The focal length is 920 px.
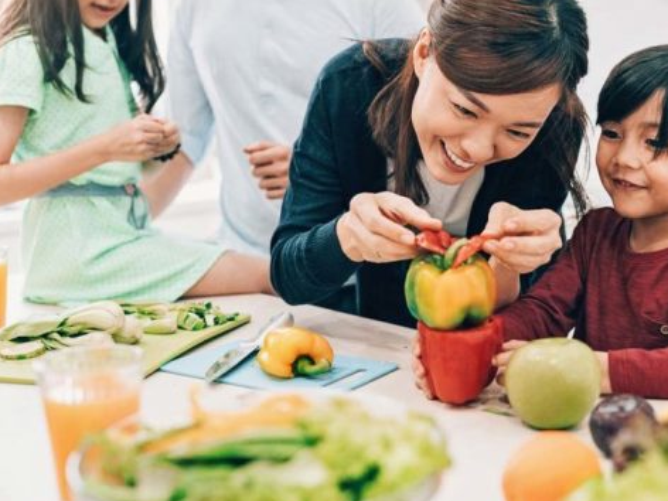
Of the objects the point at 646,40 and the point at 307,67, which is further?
the point at 646,40

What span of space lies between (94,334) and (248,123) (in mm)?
896

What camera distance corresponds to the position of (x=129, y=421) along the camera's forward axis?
2.37ft

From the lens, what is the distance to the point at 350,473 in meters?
0.60

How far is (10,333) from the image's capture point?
4.58 ft

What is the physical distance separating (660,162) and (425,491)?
748 millimetres

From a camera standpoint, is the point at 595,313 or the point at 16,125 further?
the point at 16,125

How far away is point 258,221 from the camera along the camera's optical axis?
2.15 meters

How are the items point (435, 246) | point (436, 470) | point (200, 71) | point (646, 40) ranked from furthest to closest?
point (646, 40)
point (200, 71)
point (435, 246)
point (436, 470)

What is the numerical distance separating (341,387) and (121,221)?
0.92 m

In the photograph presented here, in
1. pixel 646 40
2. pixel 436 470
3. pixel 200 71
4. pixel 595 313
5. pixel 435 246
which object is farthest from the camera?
pixel 646 40

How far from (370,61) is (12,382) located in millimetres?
718

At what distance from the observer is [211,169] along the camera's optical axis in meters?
3.75

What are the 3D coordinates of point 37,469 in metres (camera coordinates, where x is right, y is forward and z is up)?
(-0.29, 0.93, -0.22)

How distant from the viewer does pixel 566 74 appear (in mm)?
1168

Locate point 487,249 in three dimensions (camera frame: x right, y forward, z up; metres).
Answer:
(0.19, 1.13, 0.00)

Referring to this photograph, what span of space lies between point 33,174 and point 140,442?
1.21m

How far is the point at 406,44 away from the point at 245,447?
1.00 m

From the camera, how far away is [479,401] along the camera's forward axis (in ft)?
3.57

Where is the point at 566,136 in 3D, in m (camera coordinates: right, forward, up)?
(0.35, 1.37, 0.17)

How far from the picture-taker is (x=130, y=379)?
32.3 inches

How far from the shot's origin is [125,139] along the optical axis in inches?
68.1

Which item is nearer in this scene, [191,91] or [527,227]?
[527,227]
